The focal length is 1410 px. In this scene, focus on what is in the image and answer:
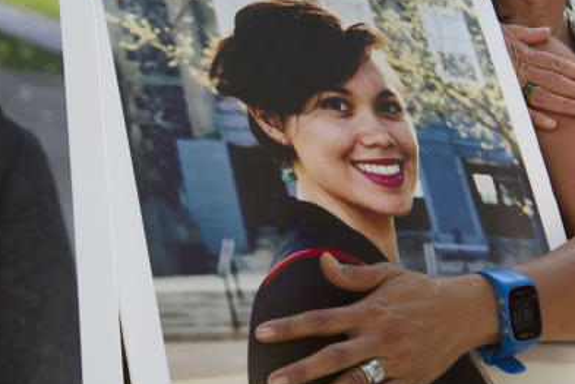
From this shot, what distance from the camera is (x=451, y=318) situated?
1.93m

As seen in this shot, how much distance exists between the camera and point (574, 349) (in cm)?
207

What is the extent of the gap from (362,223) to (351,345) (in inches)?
7.6

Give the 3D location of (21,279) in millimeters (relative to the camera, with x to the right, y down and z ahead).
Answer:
(-308, 100, 1654)

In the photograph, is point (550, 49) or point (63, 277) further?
point (550, 49)

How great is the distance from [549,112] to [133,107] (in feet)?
2.64

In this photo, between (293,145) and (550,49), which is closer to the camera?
(293,145)

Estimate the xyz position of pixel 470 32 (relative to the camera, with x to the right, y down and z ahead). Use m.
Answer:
(0.30, -0.26, 2.25)

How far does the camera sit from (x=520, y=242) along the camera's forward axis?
2.10 meters

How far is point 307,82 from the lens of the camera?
2.01 m

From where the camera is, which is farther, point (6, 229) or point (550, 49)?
point (550, 49)

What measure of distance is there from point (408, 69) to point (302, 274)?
0.42 m

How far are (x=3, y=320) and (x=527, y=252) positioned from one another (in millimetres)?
826

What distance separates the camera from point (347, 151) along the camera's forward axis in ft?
6.55

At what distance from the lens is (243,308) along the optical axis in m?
1.79

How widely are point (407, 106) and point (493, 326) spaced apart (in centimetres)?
35

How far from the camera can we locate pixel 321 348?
1828 millimetres

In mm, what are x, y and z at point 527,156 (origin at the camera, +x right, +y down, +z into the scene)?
(376, -56, 2194)

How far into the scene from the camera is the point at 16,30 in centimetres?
175

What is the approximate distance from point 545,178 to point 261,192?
0.53 meters

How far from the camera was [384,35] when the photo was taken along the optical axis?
2.13 m
